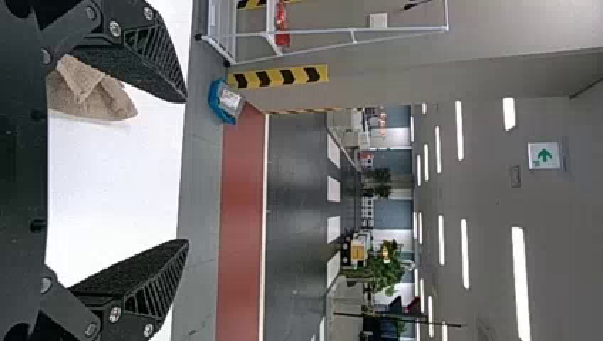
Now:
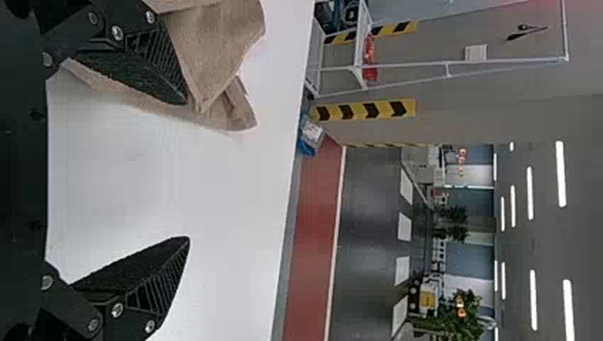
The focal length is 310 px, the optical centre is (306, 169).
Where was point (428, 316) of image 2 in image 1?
[359, 266]
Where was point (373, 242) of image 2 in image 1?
[303, 205]
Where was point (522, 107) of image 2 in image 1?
[417, 71]
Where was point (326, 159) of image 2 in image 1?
[248, 127]
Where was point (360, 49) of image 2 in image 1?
[272, 14]
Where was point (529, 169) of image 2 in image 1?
[437, 129]
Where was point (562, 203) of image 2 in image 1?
[460, 157]
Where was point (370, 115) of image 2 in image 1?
[286, 82]
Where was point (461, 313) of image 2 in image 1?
[386, 260]
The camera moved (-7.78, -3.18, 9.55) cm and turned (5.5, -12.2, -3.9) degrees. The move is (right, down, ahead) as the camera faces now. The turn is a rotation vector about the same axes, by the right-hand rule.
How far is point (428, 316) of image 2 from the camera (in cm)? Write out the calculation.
Same point in image 1: (359, 266)
Lens distortion: small
Without the rotation = (359, 266) rotated by (-5.5, 12.2, 3.9) degrees = (425, 313)
Shift in x = 425 − 428 = -3 px, too small to triangulate
Depth by eye ≈ 787.3 cm
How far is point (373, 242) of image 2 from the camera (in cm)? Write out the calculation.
Same point in image 1: (303, 205)
Lens distortion: small
Without the rotation = (303, 205) rotated by (-5.5, 12.2, 3.9) degrees = (367, 239)
Shift in x = 367 − 373 = -6 px, too small to triangulate
Depth by eye ≈ 450.8 cm
